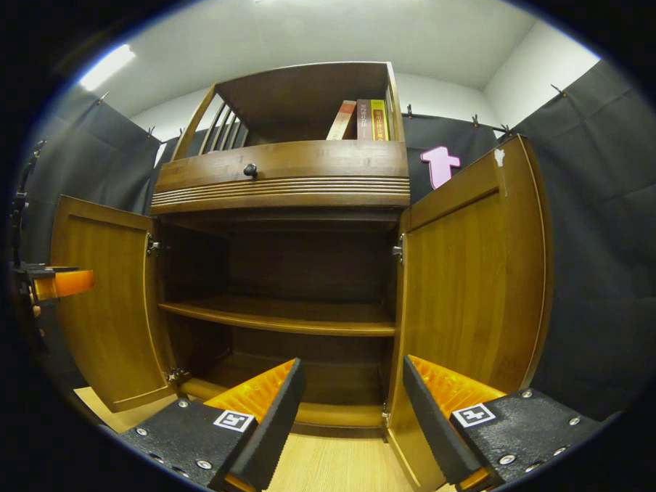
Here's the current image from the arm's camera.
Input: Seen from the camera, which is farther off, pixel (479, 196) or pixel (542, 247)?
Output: Out of pixel (479, 196) and pixel (542, 247), the one further from the camera is pixel (479, 196).
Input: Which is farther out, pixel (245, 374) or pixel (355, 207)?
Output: Looking at pixel (245, 374) and pixel (355, 207), the one further back is pixel (245, 374).
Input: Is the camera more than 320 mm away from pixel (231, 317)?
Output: Yes
